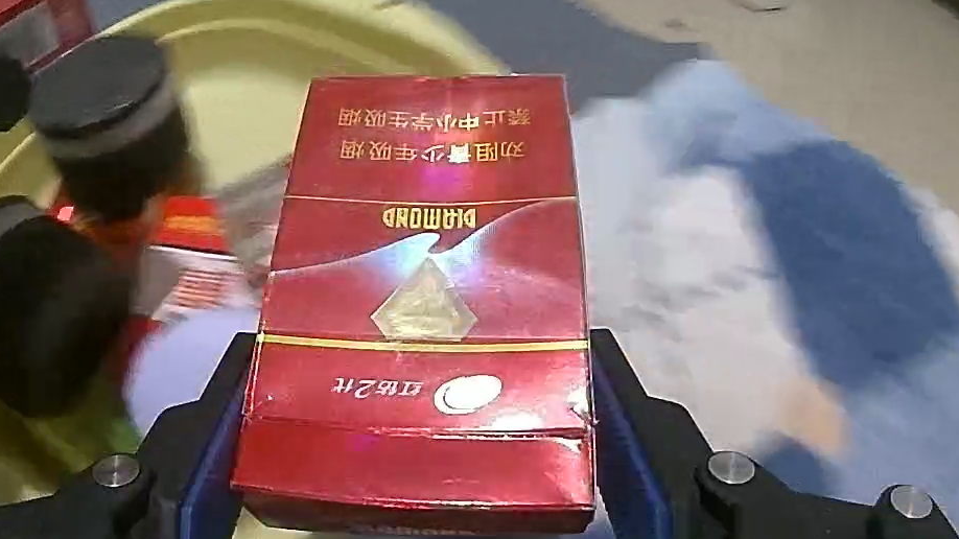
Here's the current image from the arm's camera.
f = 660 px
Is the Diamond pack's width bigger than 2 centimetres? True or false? true
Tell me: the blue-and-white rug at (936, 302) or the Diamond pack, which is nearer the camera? the Diamond pack
